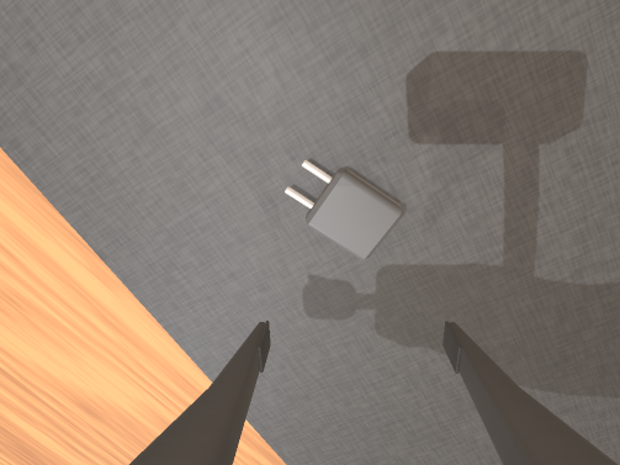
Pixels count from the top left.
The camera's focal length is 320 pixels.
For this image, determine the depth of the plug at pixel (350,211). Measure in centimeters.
approximately 18.3 centimeters
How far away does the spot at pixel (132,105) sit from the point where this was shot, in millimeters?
approximately 187 millimeters
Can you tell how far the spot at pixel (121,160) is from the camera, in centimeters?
approximately 20.2 centimeters
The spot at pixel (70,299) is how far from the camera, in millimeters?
approximately 249 millimeters
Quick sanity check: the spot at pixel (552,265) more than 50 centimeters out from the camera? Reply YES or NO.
NO
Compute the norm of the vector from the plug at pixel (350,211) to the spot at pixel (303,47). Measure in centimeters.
approximately 9.2 centimeters
